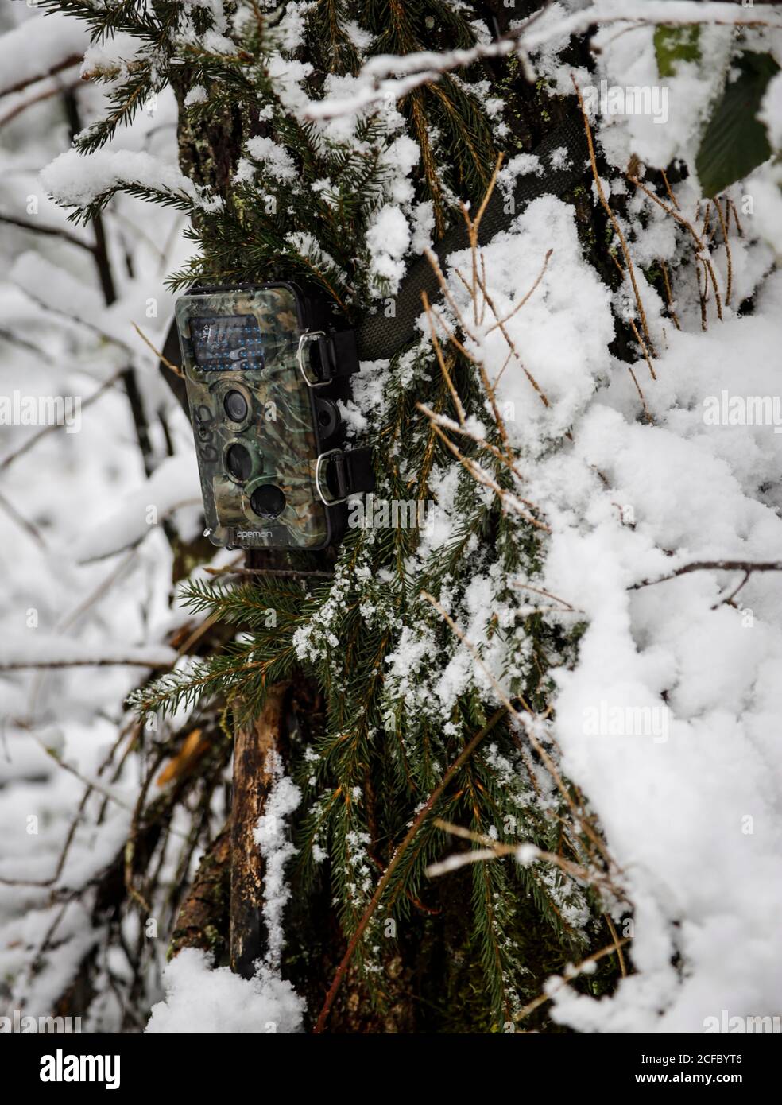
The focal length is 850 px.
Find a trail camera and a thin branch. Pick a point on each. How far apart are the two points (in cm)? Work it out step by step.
Trail camera: pixel (271, 416), depth ≈ 43.5 cm
Thin branch: pixel (399, 856), depth ≈ 41.0 cm
Difference in the image plane ≈ 22.6 cm
Depth difference = 43.5 - 41.0 = 2.5 cm
Total distance = √(difference in the image plane² + depth difference²) = √(22.6² + 2.5²) = 22.7 cm
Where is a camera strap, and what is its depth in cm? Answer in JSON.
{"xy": [493, 221], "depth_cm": 42.6}
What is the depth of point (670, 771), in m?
0.353
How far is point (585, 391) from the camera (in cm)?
40.6
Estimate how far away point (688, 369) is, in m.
0.425
